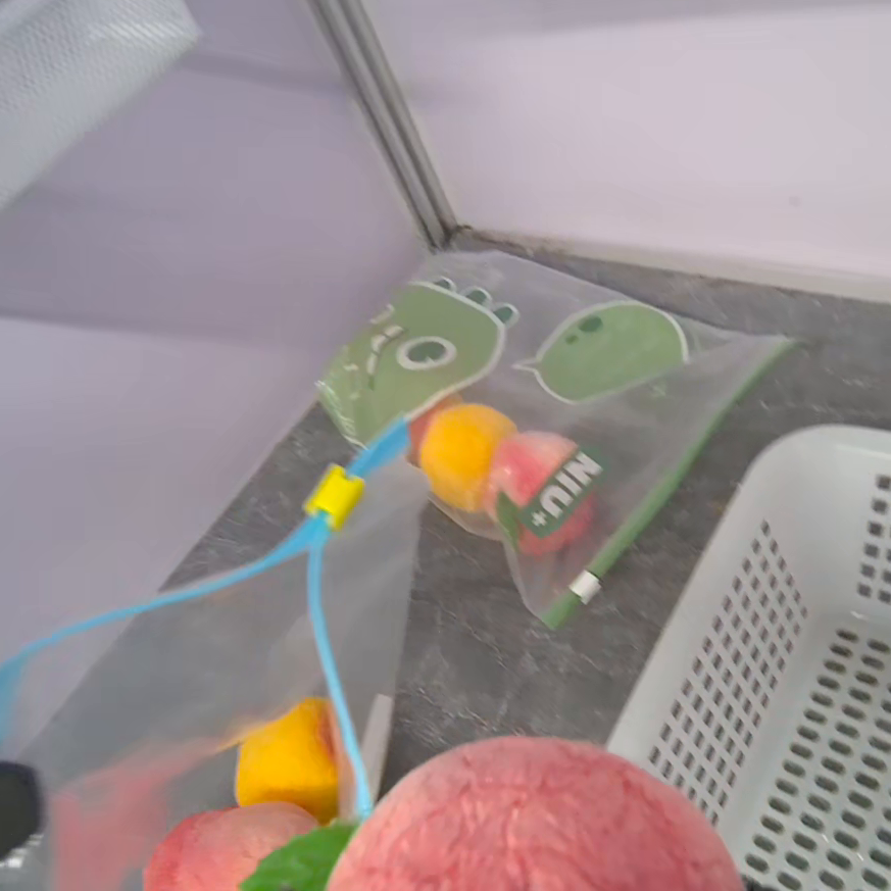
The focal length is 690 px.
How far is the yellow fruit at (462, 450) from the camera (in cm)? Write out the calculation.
Real size ≈ 6.8 cm
Edge pixels: (442, 500), (481, 405)
Size in pixels = √((481 - 442)² + (500 - 405)²) = 103 px
Depth = focal length × real size / size in pixels = 690 × 6.8 / 103 = 45.6 cm
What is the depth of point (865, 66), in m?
0.42
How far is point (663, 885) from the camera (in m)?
0.08
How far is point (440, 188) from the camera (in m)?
0.73
